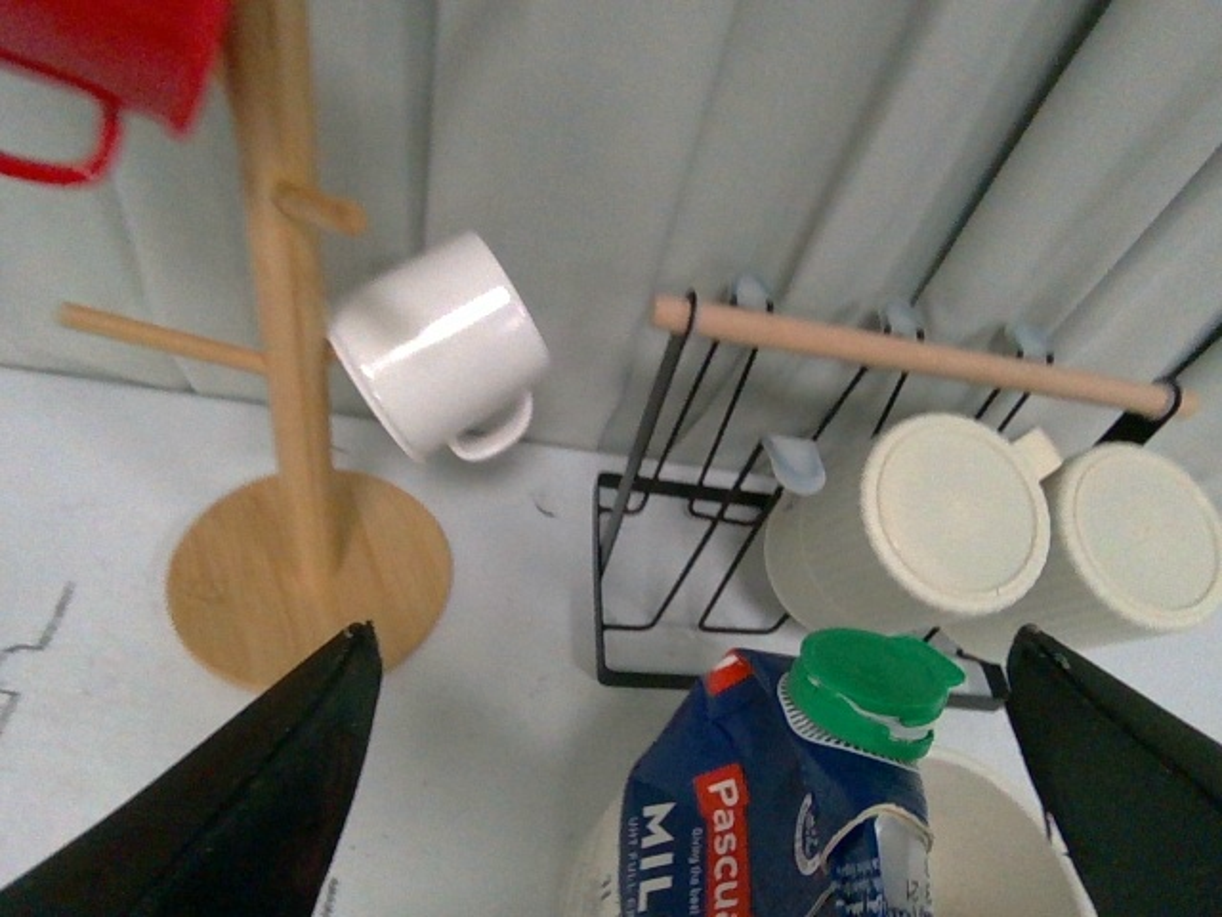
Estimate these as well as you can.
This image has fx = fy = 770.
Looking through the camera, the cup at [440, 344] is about 272mm away.
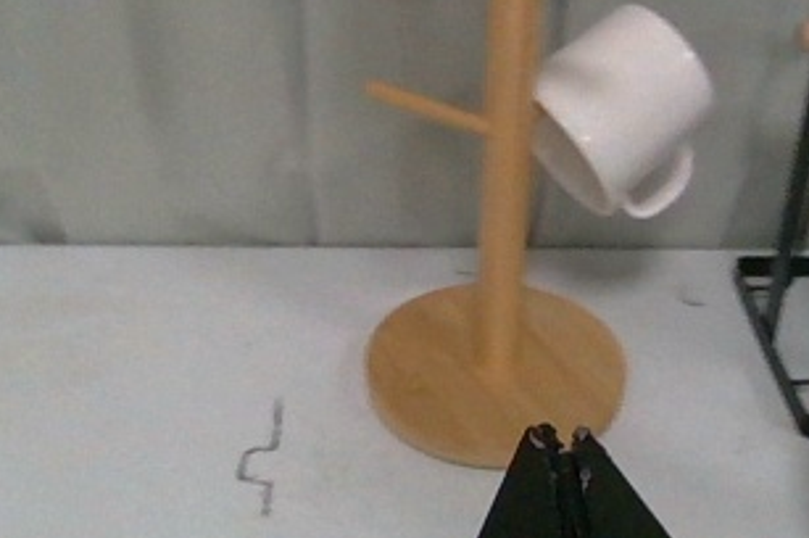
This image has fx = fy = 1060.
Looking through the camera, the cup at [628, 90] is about 439mm away.
